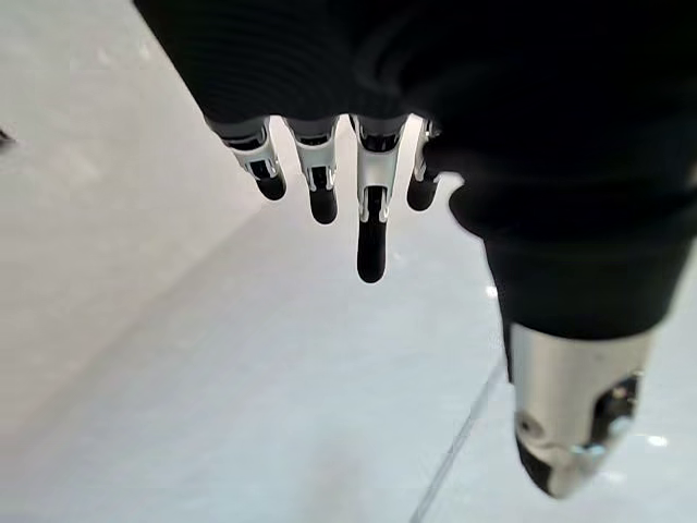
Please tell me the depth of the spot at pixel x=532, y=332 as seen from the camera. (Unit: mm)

Maybe 107 mm.

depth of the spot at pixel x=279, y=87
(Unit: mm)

Looks like 61 mm.

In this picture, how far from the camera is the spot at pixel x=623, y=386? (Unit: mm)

101 mm, roughly.

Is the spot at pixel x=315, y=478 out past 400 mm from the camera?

yes

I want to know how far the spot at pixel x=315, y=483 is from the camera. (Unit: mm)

About 634 mm.

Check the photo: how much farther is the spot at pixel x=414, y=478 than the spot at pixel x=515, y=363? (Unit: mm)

Around 486 mm, I think.

